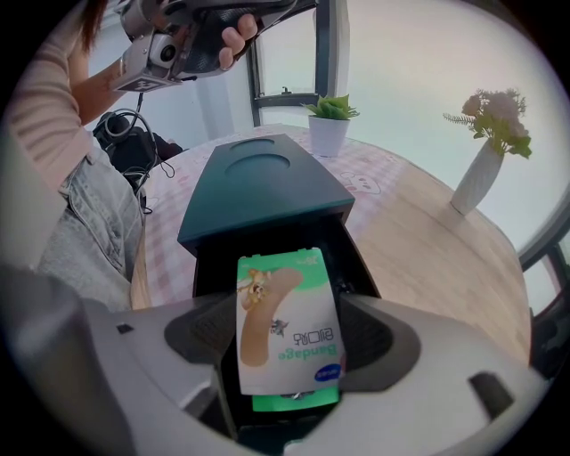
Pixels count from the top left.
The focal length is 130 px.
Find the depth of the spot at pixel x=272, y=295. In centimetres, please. 8.6
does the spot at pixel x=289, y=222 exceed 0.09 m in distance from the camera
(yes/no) Yes.
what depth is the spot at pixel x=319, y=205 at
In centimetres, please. 10.7
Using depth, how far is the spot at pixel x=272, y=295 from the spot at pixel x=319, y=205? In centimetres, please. 7.7
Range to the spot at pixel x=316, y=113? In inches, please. 10.8
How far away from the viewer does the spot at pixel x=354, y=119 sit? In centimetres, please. 71.5
